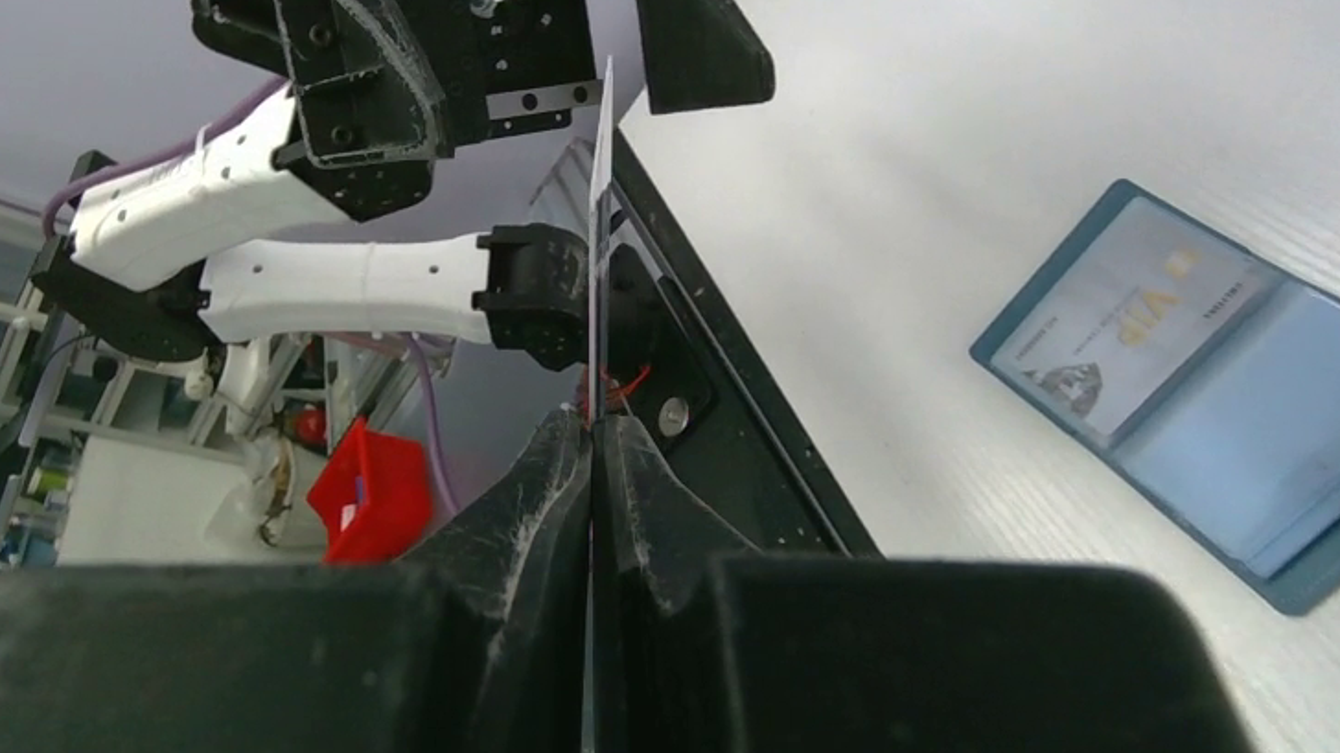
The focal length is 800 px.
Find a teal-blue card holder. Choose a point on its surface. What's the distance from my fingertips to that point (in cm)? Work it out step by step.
Where the fingertips would meet: at (593, 416), depth ~ 14.9 cm
Teal-blue card holder: at (1206, 396), depth ~ 31.7 cm
Ahead = object depth - fingertip depth = 31.7 - 14.9 = 16.8 cm
Right of the fingertips ~ 24.5 cm
Down from the fingertips ~ 1.3 cm
Straight-line distance = sqrt(ahead**2 + right**2 + down**2) = sqrt(16.8**2 + 24.5**2 + 1.3**2) = 29.7 cm
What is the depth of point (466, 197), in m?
0.842
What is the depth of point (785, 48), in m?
0.610
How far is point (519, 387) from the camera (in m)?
0.778
